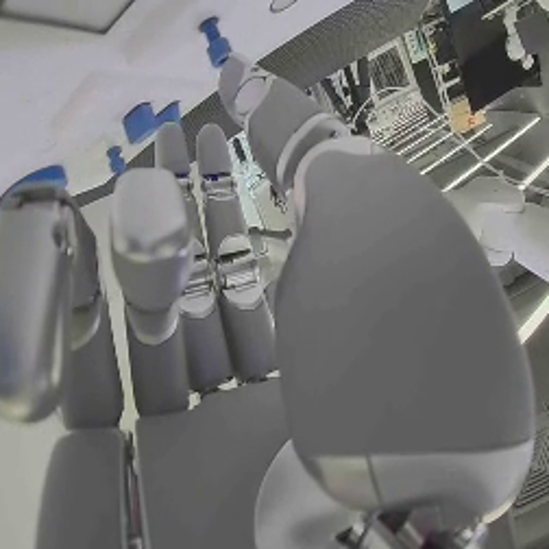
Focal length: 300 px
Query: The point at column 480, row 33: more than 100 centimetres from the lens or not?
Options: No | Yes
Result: Yes
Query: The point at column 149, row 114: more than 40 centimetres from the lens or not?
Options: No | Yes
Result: No
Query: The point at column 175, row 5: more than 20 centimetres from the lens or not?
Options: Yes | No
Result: No
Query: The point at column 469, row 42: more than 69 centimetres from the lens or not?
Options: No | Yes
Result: Yes
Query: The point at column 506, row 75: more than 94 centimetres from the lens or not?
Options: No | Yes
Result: Yes
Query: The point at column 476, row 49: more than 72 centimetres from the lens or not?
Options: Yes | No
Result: Yes
